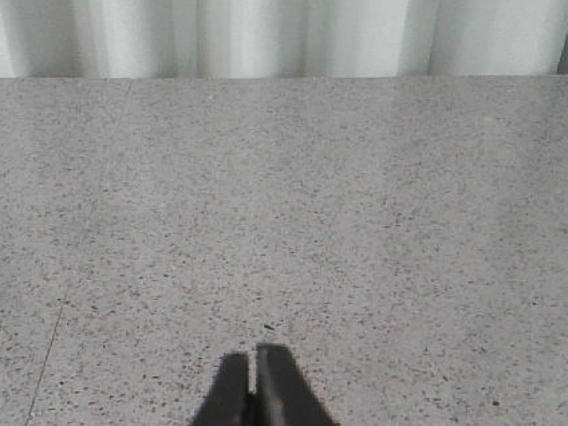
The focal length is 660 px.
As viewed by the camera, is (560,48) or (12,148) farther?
(560,48)

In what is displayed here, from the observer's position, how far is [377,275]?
42.6 cm

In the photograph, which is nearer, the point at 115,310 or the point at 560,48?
the point at 115,310

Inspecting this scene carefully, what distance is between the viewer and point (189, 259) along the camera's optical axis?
16.92 inches

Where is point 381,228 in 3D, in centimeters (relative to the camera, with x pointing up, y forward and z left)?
(-1.1, 46.7, -6.8)

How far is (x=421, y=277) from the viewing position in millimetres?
425

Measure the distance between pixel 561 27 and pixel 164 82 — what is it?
409 mm

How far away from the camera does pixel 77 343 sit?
1.195 ft

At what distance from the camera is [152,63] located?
0.671 metres

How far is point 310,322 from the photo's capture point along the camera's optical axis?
0.388 meters

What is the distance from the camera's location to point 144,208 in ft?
1.564

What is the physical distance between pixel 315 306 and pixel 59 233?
0.185 meters

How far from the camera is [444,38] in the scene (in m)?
0.708

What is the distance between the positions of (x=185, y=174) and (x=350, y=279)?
6.63 inches

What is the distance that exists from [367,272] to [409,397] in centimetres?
10.0

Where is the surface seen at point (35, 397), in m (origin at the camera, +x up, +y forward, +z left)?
(-0.095, 0.334, 0.128)

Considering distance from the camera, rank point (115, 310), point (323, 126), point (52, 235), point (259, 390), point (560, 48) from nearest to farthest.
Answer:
point (259, 390) → point (115, 310) → point (52, 235) → point (323, 126) → point (560, 48)

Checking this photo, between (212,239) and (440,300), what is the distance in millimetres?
153

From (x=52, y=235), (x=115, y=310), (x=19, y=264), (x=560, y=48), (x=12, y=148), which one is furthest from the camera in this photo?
(x=560, y=48)

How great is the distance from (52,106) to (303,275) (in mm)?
324

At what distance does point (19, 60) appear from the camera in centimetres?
64.5

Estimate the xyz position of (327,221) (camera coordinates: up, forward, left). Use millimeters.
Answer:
(-6, 472, -31)

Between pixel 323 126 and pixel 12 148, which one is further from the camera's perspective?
pixel 323 126
